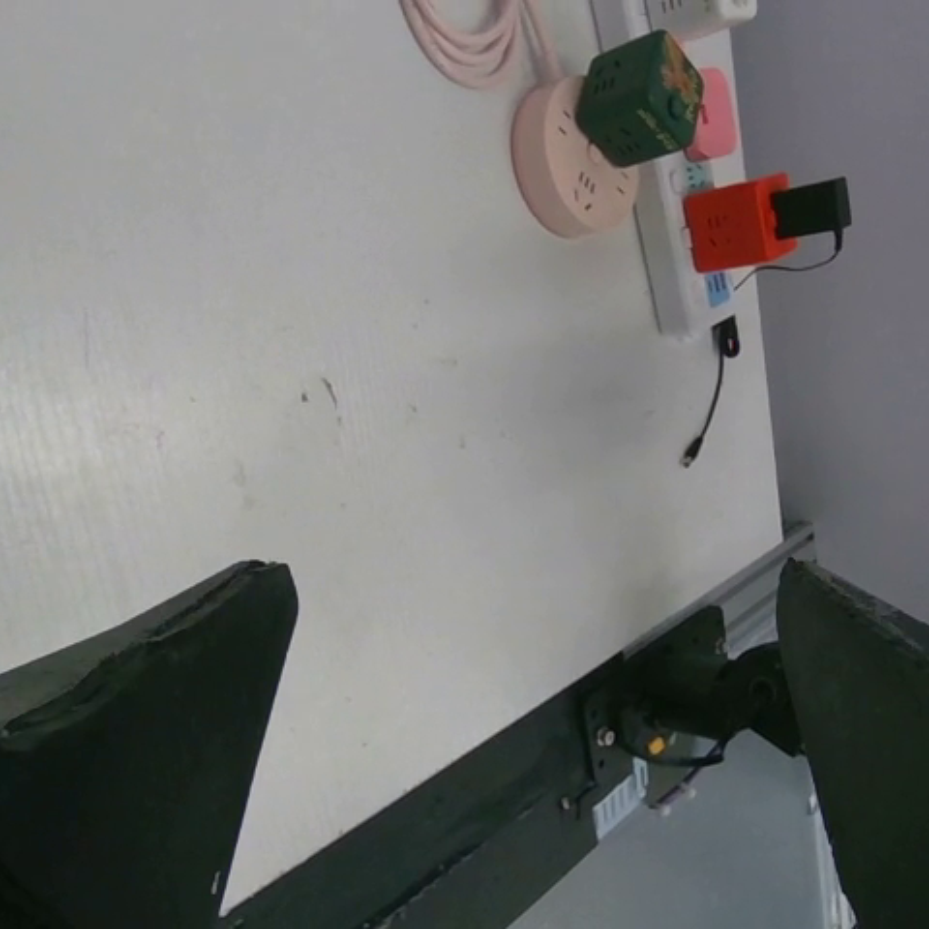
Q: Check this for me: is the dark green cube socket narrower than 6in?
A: Yep.
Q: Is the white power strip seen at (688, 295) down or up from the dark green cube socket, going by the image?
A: down
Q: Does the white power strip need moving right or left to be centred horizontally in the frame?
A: left
